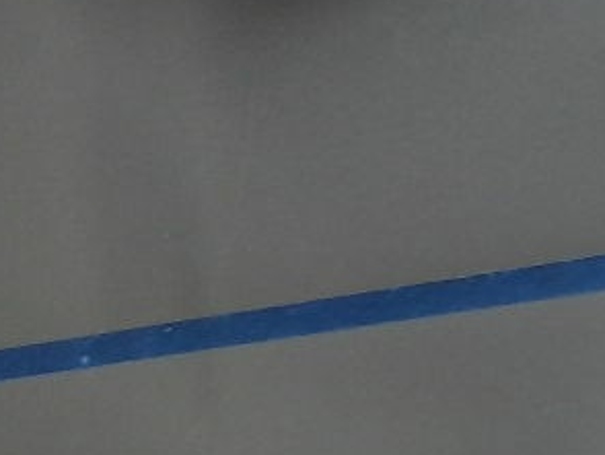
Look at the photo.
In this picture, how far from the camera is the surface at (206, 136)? About 29.5 cm
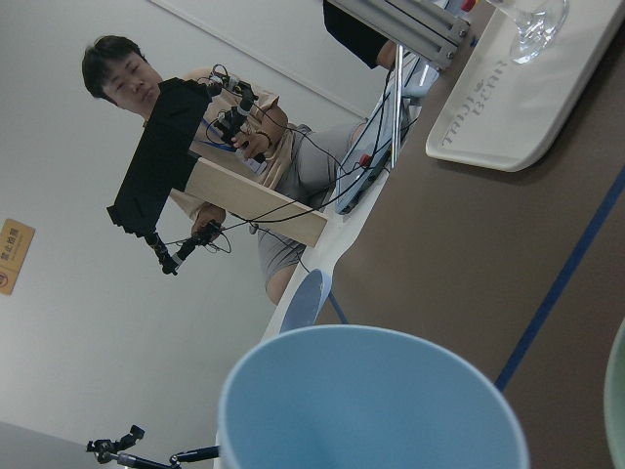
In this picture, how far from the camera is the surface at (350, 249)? About 68.4 cm
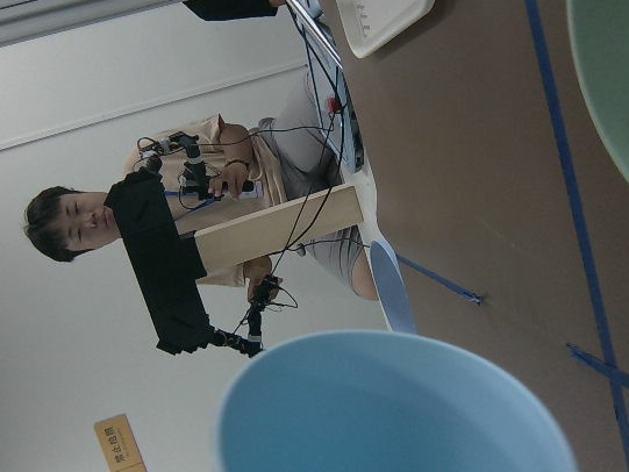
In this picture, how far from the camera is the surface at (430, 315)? About 63.5 cm
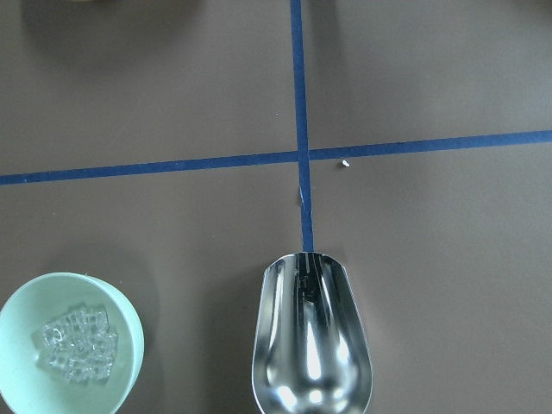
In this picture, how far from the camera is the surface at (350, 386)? About 33.0 cm
